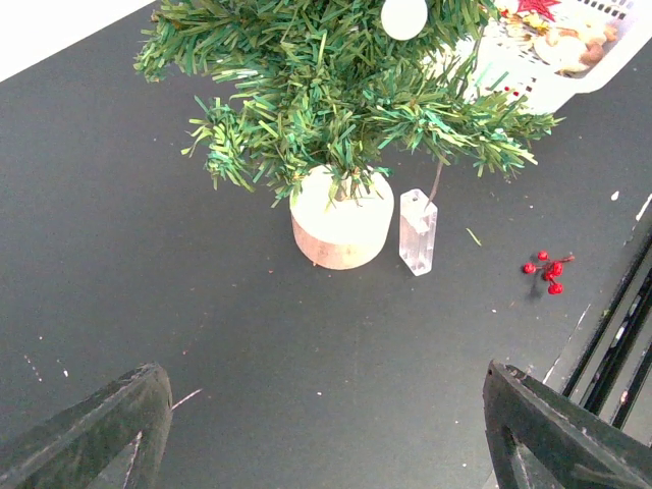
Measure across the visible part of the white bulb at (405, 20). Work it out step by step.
Physical size ≈ 1.5 cm
Edges: (381, 20), (426, 20)
Apparent size = 426 − 381 = 45 px
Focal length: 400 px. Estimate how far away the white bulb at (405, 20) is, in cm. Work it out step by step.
Distance = focal length × physical size ÷ apparent size = 400 × 1.5 ÷ 45 = 13.3 cm
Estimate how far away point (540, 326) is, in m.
0.36
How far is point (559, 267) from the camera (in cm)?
37.3
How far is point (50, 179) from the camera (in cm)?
43.4
